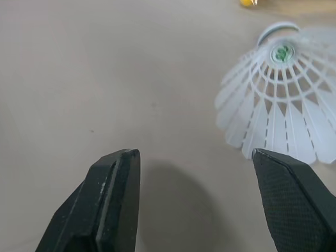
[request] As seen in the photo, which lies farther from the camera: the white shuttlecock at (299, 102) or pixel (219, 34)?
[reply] pixel (219, 34)
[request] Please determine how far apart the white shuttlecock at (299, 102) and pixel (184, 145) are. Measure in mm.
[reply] 64 mm
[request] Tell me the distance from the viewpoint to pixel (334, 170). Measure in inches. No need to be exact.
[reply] 4 in
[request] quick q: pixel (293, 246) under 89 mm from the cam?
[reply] yes
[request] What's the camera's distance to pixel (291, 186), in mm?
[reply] 70 mm
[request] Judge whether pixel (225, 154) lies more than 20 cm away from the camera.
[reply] no
